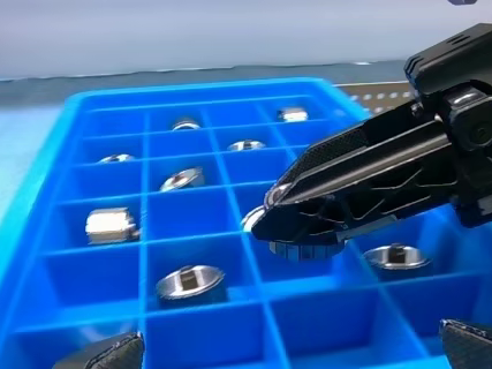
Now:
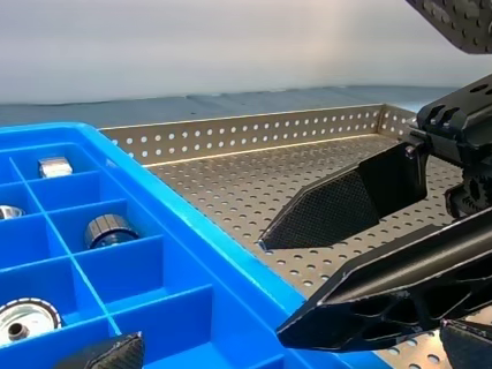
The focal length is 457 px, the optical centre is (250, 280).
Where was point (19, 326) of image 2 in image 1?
hidden
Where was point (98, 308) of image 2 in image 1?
hidden
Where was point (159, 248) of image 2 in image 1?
hidden
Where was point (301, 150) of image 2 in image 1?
out of view
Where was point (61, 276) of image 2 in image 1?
hidden
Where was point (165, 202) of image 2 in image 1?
hidden
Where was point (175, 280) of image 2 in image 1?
hidden
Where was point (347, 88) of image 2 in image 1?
out of view
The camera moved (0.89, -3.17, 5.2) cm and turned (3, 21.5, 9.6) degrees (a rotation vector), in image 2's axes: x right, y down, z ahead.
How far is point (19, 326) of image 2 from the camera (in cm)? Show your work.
In image 1: hidden, so can't triangulate
Estimated depth ≈ 18.8 cm
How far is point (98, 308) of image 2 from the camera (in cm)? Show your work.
In image 1: hidden, so can't triangulate
Estimated depth ≈ 19.4 cm
